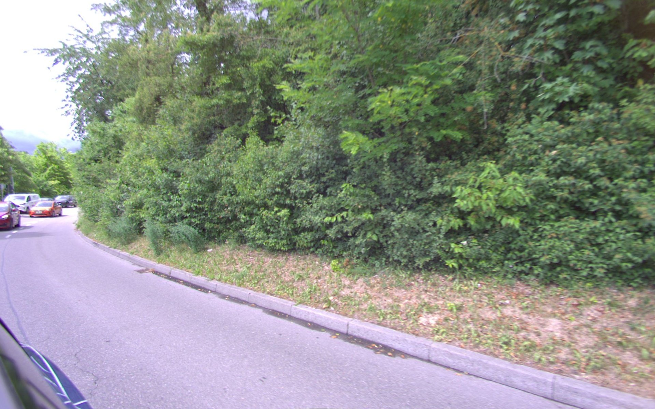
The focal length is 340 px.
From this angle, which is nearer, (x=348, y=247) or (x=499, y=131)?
(x=499, y=131)

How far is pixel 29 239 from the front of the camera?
16274mm

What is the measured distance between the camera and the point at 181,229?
7810 mm

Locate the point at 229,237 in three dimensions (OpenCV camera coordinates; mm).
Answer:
(-2143, 765, 7877)

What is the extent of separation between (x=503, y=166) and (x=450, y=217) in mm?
846

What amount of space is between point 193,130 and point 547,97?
283 inches

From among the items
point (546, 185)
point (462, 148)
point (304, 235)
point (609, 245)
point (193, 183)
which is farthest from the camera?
point (193, 183)

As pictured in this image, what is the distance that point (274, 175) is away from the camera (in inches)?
229

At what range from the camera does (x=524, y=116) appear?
501 cm

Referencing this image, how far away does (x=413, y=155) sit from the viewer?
178 inches

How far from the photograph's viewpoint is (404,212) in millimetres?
4769

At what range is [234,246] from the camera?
750cm

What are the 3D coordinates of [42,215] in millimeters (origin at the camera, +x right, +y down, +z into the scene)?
(-25560, 1077, 31100)

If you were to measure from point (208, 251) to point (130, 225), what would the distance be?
4.66 metres

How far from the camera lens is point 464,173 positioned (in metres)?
4.02

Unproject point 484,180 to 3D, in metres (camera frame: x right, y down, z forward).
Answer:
(1.88, -0.26, 3.96)

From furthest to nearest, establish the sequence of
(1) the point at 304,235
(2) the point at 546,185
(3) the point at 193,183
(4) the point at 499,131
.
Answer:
(3) the point at 193,183 > (1) the point at 304,235 > (4) the point at 499,131 > (2) the point at 546,185

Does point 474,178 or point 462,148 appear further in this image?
point 462,148

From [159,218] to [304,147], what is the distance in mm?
5627

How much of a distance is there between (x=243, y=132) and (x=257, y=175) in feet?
7.14

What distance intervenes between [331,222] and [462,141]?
217 cm

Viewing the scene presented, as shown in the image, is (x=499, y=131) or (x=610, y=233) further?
(x=499, y=131)

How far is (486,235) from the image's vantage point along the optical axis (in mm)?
4277
